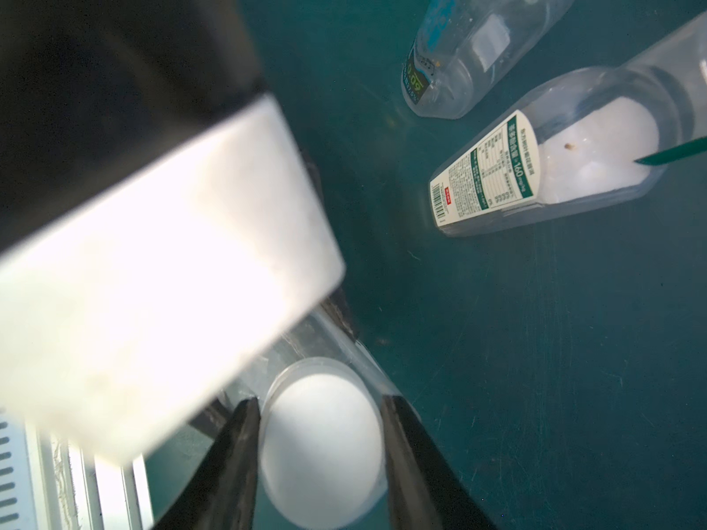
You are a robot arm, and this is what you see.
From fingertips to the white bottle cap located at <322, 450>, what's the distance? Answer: around 1.0 centimetres
